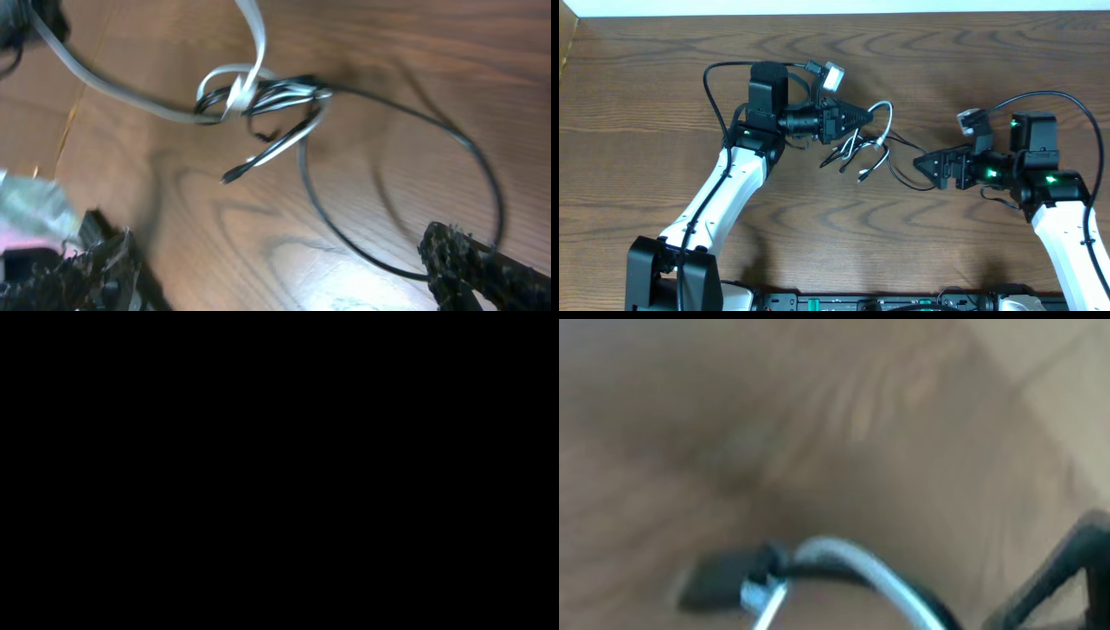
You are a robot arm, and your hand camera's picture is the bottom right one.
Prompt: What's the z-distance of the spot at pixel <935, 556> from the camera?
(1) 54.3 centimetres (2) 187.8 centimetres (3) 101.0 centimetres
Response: (1) 54.3 centimetres

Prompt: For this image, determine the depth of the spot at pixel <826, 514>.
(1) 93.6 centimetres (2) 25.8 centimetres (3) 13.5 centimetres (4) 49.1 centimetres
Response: (4) 49.1 centimetres

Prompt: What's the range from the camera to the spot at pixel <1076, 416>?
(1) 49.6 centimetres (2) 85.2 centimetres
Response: (2) 85.2 centimetres

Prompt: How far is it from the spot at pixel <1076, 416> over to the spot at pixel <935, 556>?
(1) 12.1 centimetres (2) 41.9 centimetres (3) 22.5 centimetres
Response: (2) 41.9 centimetres

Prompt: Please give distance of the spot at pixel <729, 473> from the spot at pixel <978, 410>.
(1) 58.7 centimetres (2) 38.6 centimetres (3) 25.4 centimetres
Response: (2) 38.6 centimetres

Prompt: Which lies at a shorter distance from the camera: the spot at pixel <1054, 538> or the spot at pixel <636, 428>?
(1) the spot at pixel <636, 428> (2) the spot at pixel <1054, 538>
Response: (1) the spot at pixel <636, 428>

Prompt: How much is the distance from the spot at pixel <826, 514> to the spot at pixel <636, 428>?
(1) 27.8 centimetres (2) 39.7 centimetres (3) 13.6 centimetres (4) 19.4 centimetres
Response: (3) 13.6 centimetres

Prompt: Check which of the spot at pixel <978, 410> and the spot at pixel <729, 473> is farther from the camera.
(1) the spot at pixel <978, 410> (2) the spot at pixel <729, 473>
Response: (1) the spot at pixel <978, 410>

